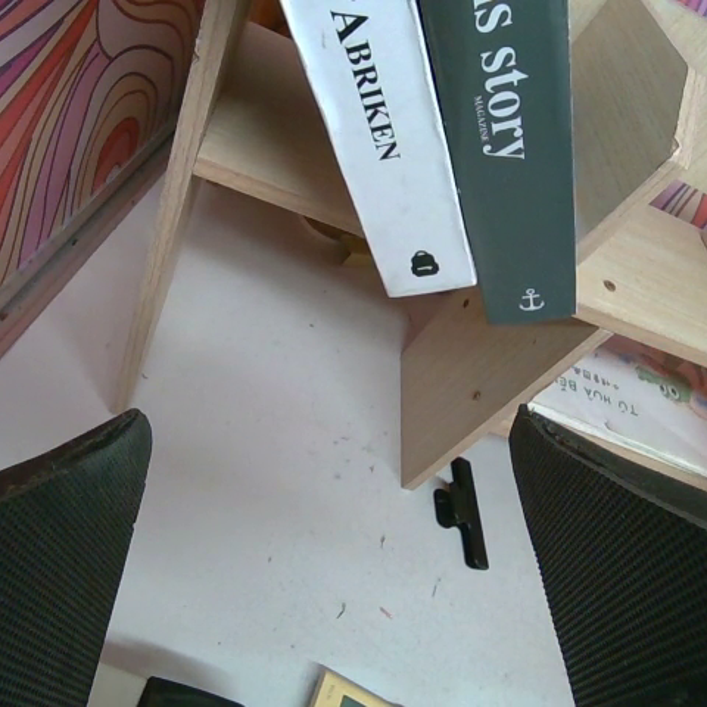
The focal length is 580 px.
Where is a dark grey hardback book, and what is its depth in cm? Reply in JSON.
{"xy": [498, 52], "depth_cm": 16.8}
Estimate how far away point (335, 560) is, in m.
0.44
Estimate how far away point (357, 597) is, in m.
0.43
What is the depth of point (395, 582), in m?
0.45
